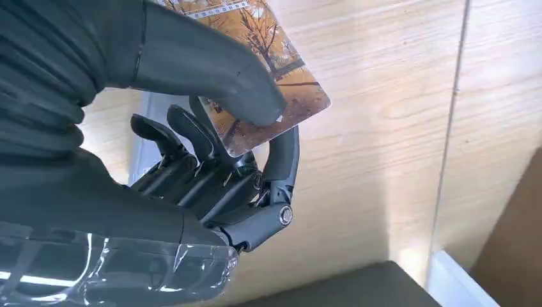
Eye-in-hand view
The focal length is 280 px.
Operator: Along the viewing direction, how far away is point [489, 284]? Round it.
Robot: 39 centimeters
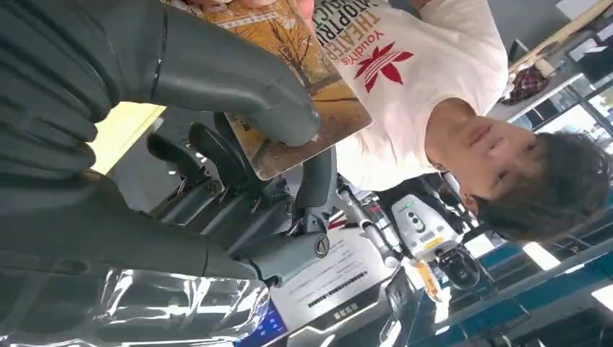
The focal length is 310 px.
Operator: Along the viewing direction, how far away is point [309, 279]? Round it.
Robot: 750 centimeters
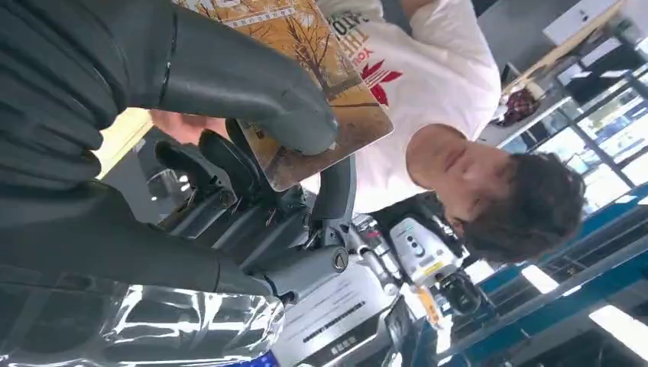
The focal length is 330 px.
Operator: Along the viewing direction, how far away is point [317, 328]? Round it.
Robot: 728 centimeters
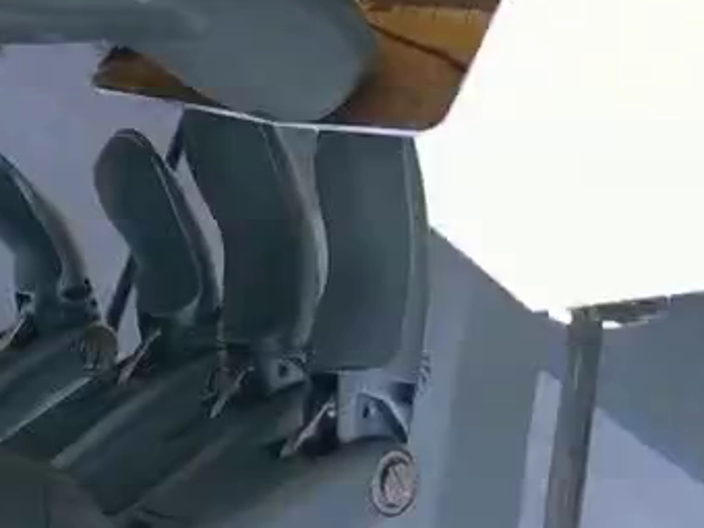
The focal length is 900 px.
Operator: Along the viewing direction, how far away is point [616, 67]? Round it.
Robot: 35 centimeters
